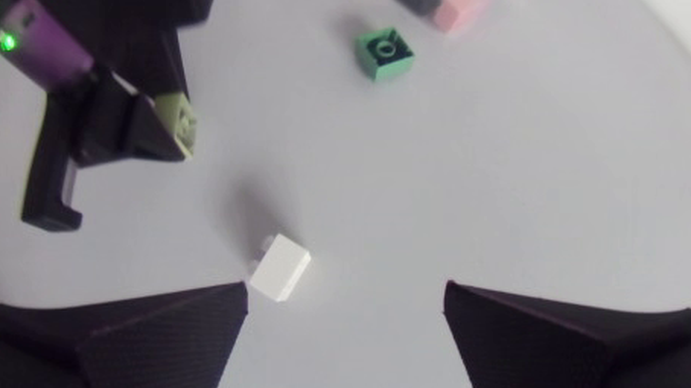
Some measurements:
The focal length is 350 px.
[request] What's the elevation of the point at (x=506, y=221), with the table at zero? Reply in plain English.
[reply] Relative to the table, the height of the point at (x=506, y=221) is 0.0 centimeters.
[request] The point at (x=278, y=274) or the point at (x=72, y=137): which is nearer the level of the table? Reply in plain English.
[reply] The one that's lower is the point at (x=278, y=274).
